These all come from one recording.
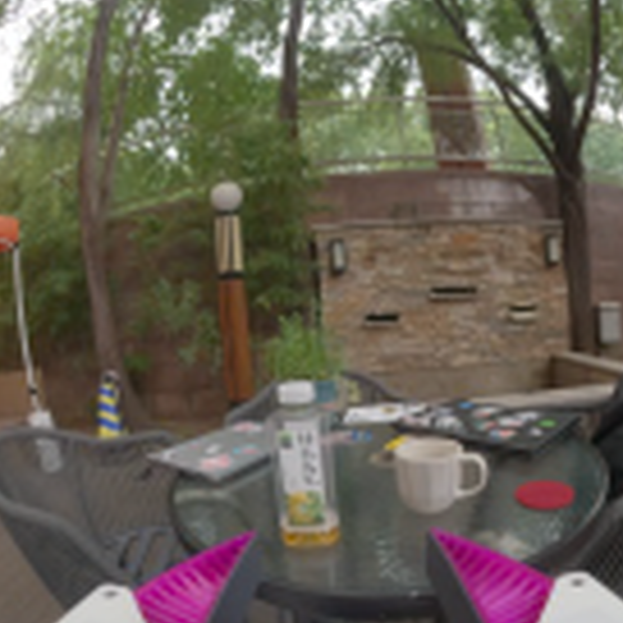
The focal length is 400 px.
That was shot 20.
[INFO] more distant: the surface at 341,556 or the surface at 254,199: surface at 254,199
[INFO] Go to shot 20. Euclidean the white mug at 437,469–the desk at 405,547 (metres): 0.1
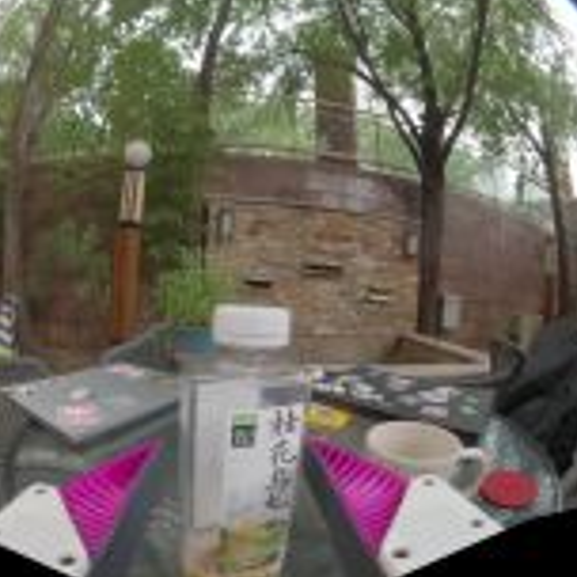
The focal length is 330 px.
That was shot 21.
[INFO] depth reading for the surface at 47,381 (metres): 0.4
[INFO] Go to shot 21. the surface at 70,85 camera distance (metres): 2.3
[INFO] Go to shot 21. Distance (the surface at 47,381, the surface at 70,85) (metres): 3.3
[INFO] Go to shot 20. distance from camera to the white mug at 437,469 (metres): 0.4
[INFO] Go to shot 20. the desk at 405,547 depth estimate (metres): 0.4
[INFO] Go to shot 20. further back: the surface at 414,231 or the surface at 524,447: surface at 414,231
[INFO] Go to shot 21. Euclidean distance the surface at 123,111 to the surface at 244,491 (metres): 3.3
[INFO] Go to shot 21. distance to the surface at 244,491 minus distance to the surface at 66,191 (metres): -2.2
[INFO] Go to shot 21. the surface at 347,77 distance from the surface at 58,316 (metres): 4.2
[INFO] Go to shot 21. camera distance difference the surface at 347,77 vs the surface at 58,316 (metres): 1.1
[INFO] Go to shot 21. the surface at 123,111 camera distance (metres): 2.5
